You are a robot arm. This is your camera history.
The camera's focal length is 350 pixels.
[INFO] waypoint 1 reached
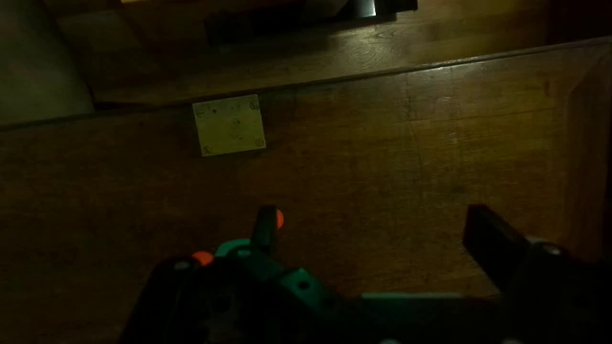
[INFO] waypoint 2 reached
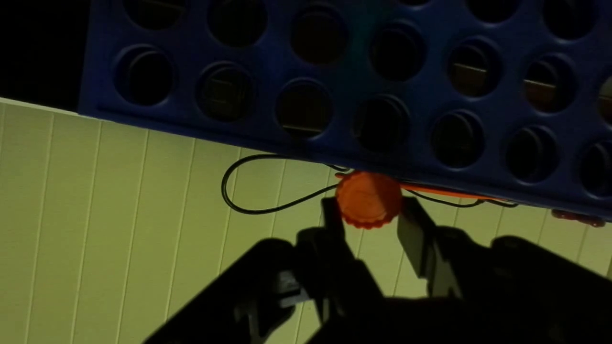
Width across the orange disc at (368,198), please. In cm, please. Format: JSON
{"value_cm": 2.9}
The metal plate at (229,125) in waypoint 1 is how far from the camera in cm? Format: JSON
{"value_cm": 42.9}
